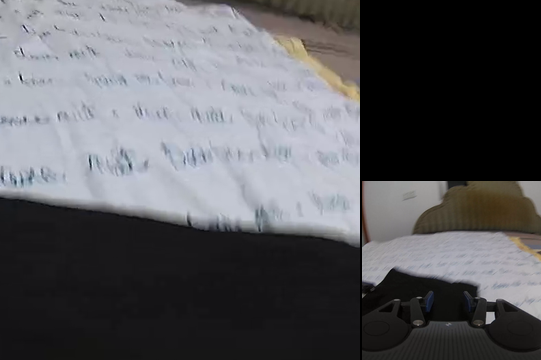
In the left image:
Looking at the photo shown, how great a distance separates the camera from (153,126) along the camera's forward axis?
36.9 cm

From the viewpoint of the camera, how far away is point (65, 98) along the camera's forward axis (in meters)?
0.37

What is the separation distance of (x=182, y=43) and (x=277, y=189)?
0.32m

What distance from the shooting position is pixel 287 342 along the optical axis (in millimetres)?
212

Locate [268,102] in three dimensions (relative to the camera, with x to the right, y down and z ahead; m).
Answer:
(0.092, -0.081, 0.521)

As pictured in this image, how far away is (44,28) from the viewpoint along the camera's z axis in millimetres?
516

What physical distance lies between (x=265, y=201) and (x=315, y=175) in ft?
0.28

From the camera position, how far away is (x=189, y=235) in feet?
0.85

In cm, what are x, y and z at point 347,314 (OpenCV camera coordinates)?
(8.7, 6.4, 24.6)

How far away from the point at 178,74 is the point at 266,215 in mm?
228

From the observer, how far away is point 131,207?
0.27 meters

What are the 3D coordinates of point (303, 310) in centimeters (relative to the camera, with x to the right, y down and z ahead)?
(6.1, 6.0, 23.8)

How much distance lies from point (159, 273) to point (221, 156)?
150 millimetres

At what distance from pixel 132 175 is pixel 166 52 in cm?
29.2

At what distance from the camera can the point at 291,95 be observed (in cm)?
57.5

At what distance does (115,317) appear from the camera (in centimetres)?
19.1

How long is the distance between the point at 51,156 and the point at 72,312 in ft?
0.42

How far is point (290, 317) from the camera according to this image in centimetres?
22.9
